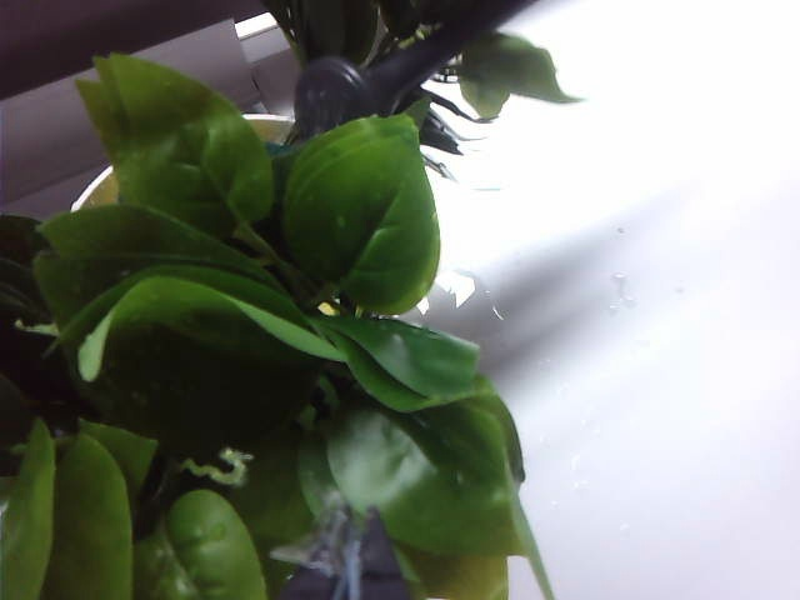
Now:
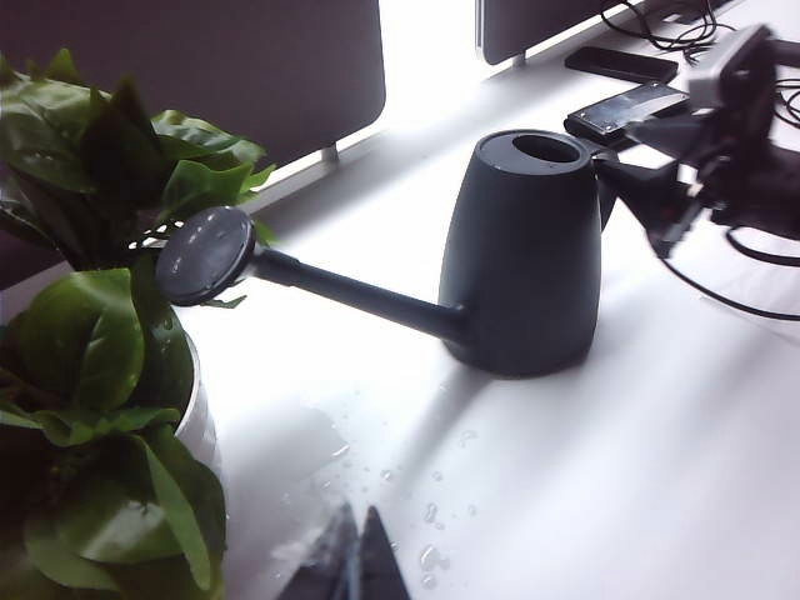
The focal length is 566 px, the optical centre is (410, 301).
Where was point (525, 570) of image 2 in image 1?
[680, 507]
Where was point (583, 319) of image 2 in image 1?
out of view
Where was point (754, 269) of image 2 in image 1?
out of view
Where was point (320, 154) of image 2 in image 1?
out of view
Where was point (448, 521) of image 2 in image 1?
[602, 435]
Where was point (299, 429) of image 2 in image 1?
[448, 293]
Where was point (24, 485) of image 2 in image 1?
[288, 402]
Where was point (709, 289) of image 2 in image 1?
out of view
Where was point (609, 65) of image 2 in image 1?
out of view
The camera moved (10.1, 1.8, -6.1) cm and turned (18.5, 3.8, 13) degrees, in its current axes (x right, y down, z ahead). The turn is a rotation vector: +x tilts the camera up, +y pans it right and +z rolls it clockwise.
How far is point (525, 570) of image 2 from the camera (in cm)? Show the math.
Same point in image 1: (680, 507)
Lens distortion: small
Corrected for the turn = (680, 507) rotated by (-18.5, -3.8, -13) degrees = (743, 658)
Disparity in x = 743 - 525 = 218 px
Pixels from centre = 743 - 410 = 333 px
Depth = (focal length * move right - pixels from centre * move ahead) / disparity = (566 * 10.1 - 333 * (-6.1)) / 218 = (5716.6 - (-2031.3)) / 218 = 7747.9 / 218 = 35.5 cm
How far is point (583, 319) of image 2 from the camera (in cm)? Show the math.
Same point in image 1: out of view, so can't triangulate
Depth: about 45.6 cm
